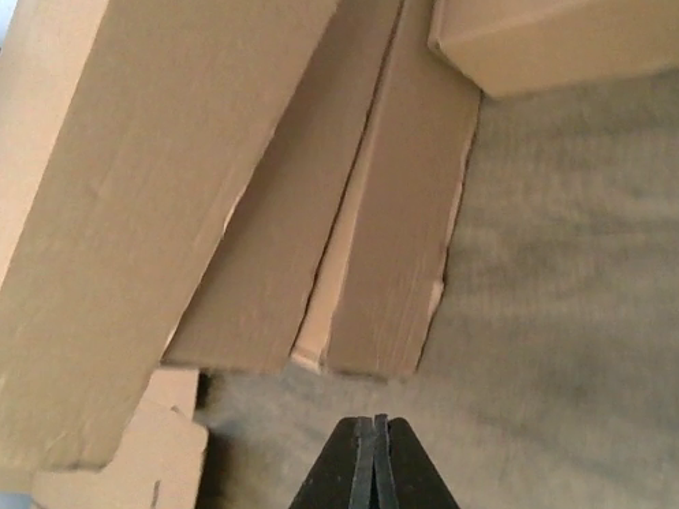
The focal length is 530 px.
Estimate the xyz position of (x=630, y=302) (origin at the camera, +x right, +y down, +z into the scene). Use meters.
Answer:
(0.114, 0.019, 0.203)

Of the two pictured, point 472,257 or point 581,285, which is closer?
point 581,285

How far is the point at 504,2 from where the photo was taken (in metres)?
0.215

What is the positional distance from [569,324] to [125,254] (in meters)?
0.176

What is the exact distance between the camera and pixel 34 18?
23.1cm

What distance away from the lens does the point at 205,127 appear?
6.89 inches

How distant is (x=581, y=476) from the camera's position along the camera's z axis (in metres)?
0.204

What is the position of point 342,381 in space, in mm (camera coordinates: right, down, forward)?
(2, 75, 316)

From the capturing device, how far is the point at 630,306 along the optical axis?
7.99 inches

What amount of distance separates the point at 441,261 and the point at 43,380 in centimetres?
18.3

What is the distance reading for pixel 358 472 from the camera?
0.073m

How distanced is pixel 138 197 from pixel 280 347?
10.2cm

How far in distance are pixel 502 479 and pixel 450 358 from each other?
6.0 cm

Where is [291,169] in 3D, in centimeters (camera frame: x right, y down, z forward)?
(-2.0, -3.7, 23.2)

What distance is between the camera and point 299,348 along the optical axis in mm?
251

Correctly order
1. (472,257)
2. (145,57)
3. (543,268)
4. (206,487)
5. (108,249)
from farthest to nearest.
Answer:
(206,487)
(472,257)
(543,268)
(108,249)
(145,57)

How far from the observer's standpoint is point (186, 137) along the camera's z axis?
17.4cm

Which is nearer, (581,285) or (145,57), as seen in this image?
(145,57)

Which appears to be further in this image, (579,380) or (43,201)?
(579,380)

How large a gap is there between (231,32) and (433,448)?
0.205 meters

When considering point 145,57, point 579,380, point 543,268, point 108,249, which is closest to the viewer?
point 145,57

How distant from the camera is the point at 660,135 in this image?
0.679 feet

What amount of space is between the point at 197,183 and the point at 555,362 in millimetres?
161
